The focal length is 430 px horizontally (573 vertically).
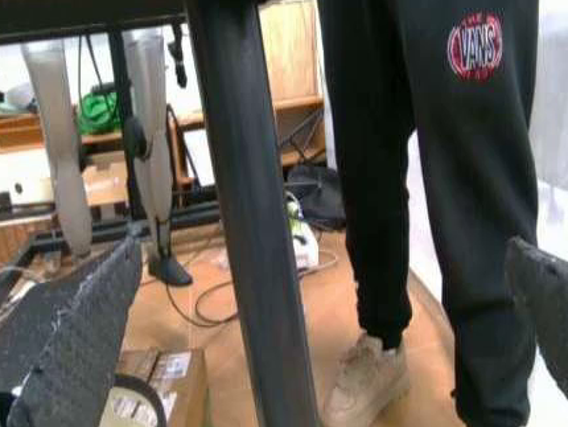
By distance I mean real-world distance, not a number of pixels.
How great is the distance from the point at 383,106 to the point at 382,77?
0.153ft

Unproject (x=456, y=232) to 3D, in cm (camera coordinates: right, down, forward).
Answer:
(27.3, 2.3, 68.5)

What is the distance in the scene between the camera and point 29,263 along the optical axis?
178.3cm

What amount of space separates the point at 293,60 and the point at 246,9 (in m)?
2.10

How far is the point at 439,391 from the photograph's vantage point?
1.10 m

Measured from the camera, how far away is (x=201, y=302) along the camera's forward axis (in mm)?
1625

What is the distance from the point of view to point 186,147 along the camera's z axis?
231.6cm

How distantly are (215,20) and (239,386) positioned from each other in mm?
1058

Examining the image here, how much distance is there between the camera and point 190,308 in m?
1.59

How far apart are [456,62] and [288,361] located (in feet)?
1.51

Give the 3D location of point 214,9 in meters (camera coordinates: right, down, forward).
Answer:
(-0.042, -0.092, 0.263)

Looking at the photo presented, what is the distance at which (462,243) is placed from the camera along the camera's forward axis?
68.2 centimetres

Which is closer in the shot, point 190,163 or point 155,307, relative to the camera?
point 155,307

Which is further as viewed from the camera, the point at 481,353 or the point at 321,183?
the point at 321,183

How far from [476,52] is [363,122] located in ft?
0.95

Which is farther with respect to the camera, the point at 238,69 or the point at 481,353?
the point at 481,353

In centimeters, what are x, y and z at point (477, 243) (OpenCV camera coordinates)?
(30.4, 3.6, 67.6)

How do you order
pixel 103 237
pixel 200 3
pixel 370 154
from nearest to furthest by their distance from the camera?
1. pixel 200 3
2. pixel 370 154
3. pixel 103 237

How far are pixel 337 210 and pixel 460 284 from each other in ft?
4.54

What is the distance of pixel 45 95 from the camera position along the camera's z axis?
4.410 ft

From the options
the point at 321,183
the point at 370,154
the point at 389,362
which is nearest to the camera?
the point at 370,154

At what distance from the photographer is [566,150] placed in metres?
0.85

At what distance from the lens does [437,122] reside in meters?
0.66
